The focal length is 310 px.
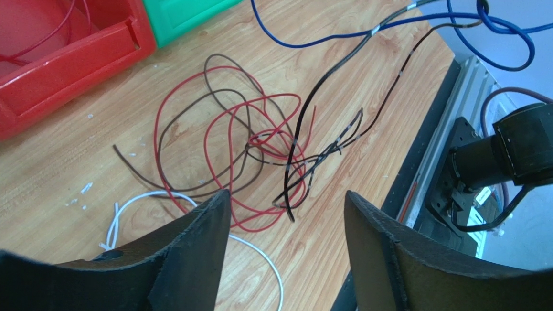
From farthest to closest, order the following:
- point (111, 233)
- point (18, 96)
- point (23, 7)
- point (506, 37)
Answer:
point (506, 37) > point (23, 7) > point (111, 233) > point (18, 96)

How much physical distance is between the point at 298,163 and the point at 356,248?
7.55 inches

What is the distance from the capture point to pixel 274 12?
0.365 metres

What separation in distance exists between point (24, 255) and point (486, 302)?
234mm

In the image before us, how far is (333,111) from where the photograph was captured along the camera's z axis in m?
0.356

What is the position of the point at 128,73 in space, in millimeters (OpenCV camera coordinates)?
(-120, -66, 256)

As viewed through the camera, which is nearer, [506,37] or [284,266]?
[284,266]

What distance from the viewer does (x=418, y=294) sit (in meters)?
0.062

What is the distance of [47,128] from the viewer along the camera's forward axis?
21.5cm

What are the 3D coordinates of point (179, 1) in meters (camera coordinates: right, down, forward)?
(-0.076, -0.121, 0.247)

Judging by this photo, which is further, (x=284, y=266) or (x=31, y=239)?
(x=284, y=266)

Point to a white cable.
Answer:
(151, 193)

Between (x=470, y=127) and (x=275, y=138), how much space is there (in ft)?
1.177

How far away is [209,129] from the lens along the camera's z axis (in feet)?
0.897

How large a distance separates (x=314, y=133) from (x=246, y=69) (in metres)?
0.096

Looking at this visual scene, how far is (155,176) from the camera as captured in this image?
0.783 feet

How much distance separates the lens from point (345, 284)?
0.287 m

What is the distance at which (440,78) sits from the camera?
506 millimetres

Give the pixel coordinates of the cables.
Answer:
(255, 148)
